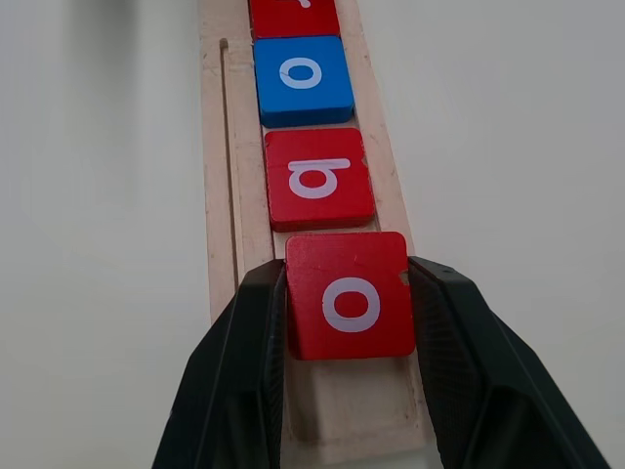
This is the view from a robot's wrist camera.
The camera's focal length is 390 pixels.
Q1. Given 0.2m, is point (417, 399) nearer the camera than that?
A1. yep

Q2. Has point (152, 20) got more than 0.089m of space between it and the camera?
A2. yep

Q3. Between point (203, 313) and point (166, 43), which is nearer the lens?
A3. point (203, 313)

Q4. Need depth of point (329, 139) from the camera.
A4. 0.122m

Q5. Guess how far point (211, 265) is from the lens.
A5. 0.113m

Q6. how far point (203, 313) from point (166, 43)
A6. 0.100m

